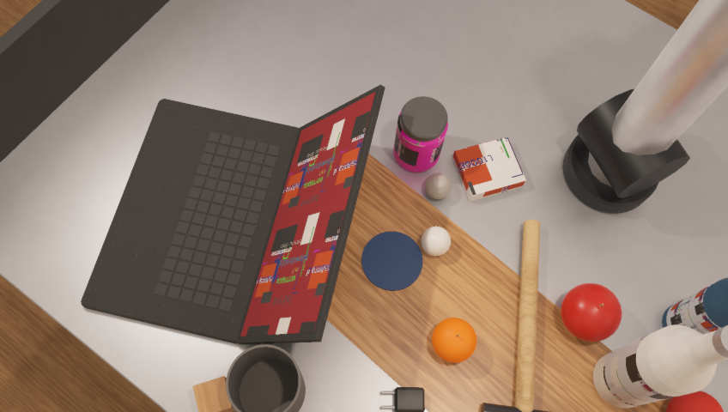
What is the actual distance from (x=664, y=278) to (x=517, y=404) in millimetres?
298

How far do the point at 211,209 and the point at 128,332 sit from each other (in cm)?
20.9

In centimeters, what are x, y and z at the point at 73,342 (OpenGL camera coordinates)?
(-71.8, -33.8, -169.0)

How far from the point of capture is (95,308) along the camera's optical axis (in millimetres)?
952

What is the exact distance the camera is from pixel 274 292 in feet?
2.967

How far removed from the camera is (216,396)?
0.884 metres

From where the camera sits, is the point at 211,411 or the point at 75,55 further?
the point at 75,55

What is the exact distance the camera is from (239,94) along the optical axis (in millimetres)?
1096

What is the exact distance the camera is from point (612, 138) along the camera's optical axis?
93.5 centimetres

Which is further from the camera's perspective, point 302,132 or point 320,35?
point 320,35

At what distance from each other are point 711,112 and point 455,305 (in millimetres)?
536

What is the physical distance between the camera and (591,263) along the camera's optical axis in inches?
39.63

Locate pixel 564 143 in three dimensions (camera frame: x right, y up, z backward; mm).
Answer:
(316, 98, -1078)

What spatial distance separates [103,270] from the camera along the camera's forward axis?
38.27 inches

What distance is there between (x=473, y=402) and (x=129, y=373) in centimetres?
47.0

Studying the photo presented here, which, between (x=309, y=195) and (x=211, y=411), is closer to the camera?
(x=211, y=411)

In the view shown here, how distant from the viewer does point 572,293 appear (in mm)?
932
